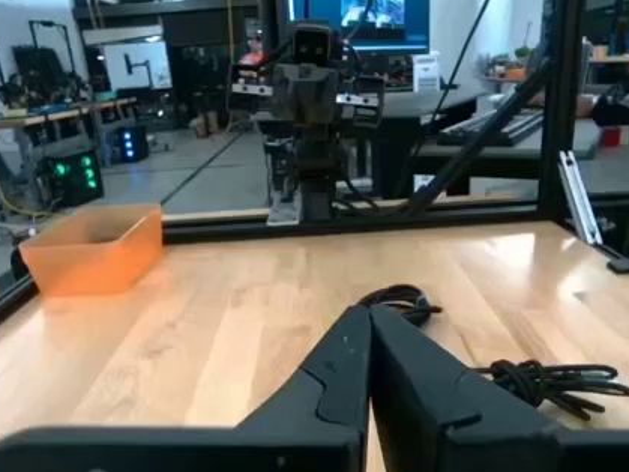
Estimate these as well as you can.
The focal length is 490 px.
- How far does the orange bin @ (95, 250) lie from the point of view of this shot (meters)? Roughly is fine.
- approx. 0.57 m
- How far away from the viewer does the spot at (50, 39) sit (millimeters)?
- approx. 5106 mm
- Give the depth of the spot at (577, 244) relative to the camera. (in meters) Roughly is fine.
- approx. 0.64 m
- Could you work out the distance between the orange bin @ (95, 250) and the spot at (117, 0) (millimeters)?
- approx. 5657 mm
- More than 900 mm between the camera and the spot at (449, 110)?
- yes
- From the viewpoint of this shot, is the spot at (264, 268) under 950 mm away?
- yes
